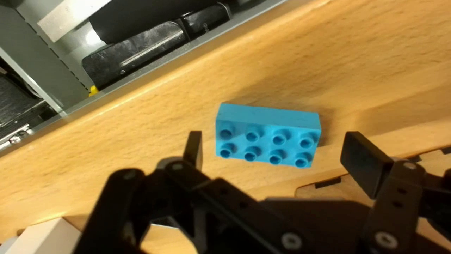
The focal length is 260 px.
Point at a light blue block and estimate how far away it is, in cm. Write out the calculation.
Location: (268, 135)
Edge pixels: (215, 130), (318, 141)
Apparent size = √((318 - 215)² + (141 - 130)²) = 104 px
Actual size ≈ 6.5 cm
Depth = focal length × actual size / apparent size = 260 × 6.5 / 104 = 16.2 cm
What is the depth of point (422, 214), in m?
0.115
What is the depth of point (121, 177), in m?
0.102
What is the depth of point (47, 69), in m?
0.335
